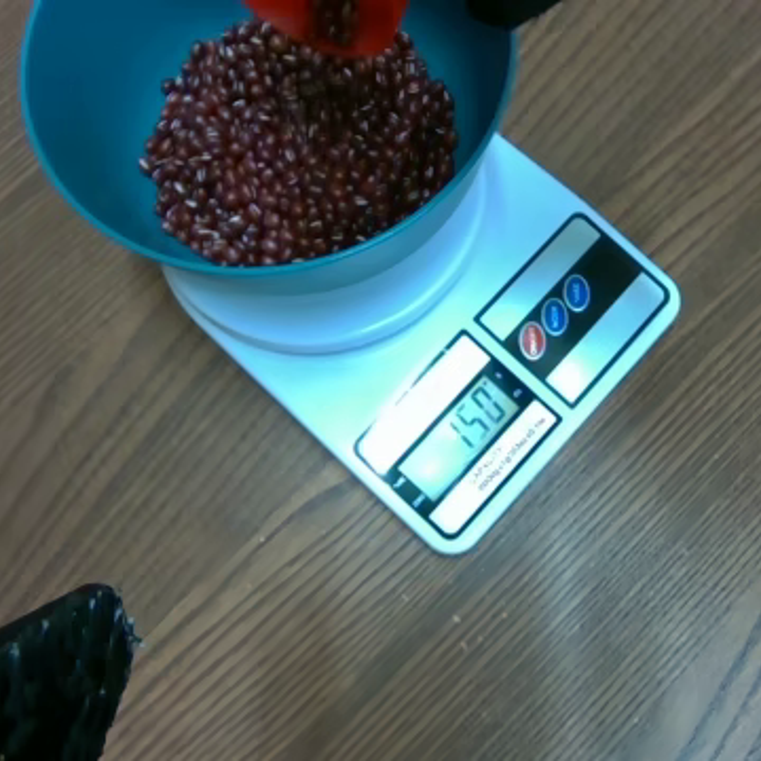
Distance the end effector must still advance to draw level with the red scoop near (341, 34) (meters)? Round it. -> 0.18 meters
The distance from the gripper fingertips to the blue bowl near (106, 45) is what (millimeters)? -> 267 millimeters
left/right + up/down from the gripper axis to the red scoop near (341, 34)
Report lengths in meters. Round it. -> 0.04 meters to the left, then 0.08 meters up
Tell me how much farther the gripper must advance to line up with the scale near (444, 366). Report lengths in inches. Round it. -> 7 inches
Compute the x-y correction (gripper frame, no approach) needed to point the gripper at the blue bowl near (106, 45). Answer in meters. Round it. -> 0.14 meters to the left, then 0.07 meters up
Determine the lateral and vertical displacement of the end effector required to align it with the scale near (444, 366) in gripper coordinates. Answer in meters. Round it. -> 0.01 meters to the left, then 0.05 meters down
